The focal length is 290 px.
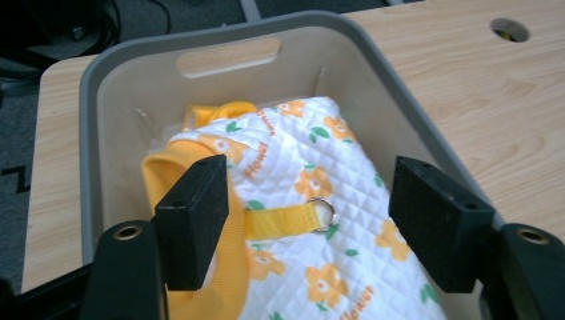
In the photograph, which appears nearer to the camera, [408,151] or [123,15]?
[408,151]

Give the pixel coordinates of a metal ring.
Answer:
(324,211)

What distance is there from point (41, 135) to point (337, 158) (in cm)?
26.5

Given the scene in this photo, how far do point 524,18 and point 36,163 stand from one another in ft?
1.933

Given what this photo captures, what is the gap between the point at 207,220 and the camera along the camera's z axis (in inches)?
3.15

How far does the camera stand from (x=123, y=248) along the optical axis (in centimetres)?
6.1

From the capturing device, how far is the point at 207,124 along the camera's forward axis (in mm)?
212

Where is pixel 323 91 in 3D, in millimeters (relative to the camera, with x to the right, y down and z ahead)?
(38, -65, 273)

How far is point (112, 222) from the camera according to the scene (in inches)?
5.99

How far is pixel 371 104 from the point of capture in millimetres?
220

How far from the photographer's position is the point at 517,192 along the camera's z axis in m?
0.255

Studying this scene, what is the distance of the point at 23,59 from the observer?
1041 mm

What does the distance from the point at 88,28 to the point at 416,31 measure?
4.246 feet

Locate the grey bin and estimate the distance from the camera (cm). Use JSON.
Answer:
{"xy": [220, 30], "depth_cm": 20.6}

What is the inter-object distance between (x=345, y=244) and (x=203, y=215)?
0.465ft

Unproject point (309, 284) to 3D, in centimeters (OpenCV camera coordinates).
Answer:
(1.7, 8.0, 18.7)

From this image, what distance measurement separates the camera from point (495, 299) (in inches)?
2.46

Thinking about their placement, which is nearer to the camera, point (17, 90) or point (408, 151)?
point (408, 151)

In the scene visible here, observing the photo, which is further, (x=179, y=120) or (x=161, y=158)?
(x=179, y=120)
